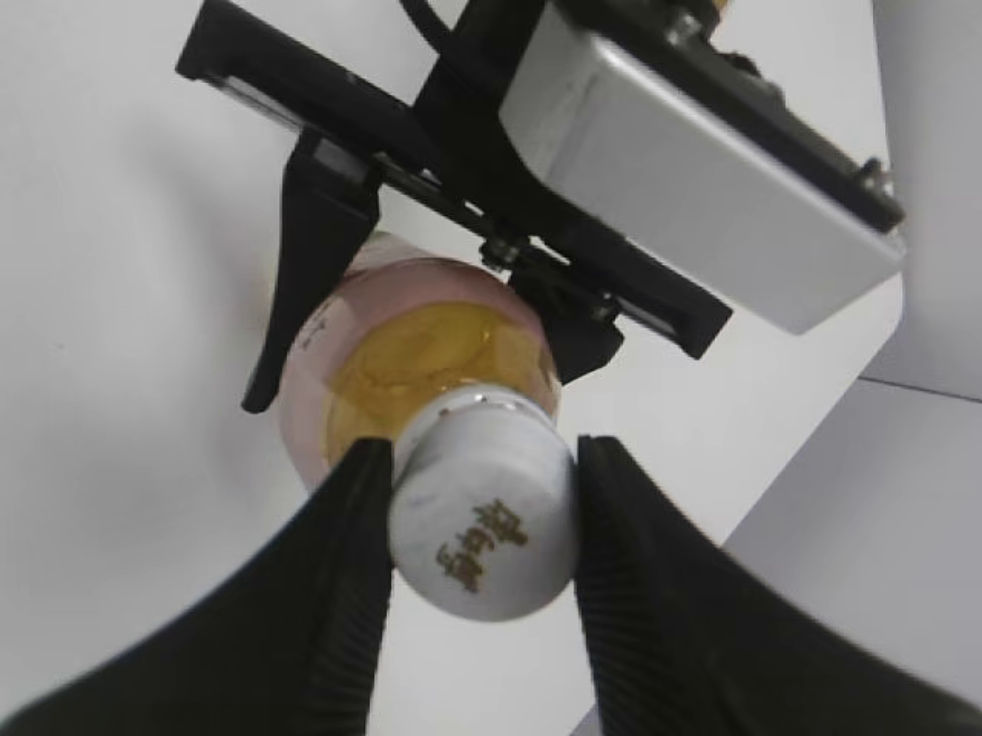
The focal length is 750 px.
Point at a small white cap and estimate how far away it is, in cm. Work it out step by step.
Location: (482, 517)
Opposite edges: (484, 385), (484, 620)
Apparent size = 620 - 385 = 235 px
True size: about 3.4 cm
Depth = focal length * true size / apparent size = 750 * 3.4 / 235 = 10.9 cm
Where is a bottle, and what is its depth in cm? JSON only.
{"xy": [424, 356], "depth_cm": 13.8}
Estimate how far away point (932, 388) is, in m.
0.66
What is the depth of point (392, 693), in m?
0.41
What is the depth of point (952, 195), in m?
0.60
